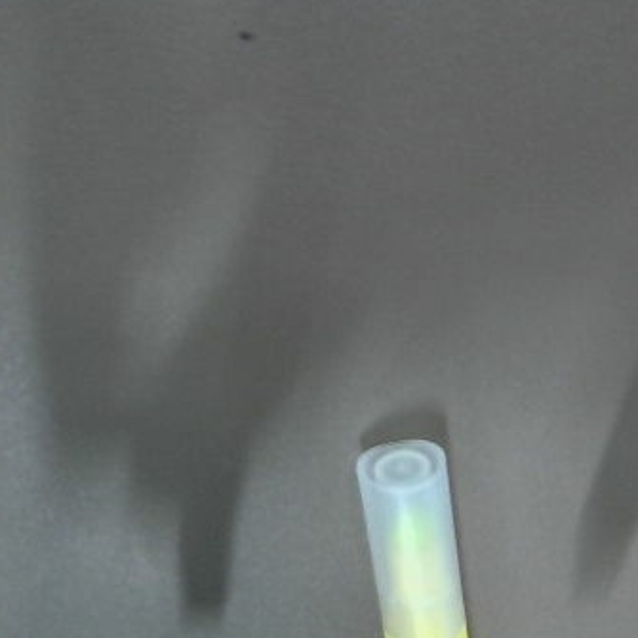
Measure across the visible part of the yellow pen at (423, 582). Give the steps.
True span ≈ 1.5 cm
Edge pixels: (377, 588), (460, 578)
Span in pixels = √((460 - 377)² + (588 - 578)²) = 84 px
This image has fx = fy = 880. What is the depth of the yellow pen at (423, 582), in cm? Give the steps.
Distance from the camera = focal length · true span / span in pixels = 880 · 1.5 / 84 = 15.7 cm
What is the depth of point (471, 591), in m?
0.169
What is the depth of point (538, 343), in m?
0.151
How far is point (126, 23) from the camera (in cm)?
12.9
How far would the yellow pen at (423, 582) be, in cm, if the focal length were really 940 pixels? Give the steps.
Distance from the camera = focal length · true span / span in pixels = 940 · 1.5 / 84 = 16.8 cm
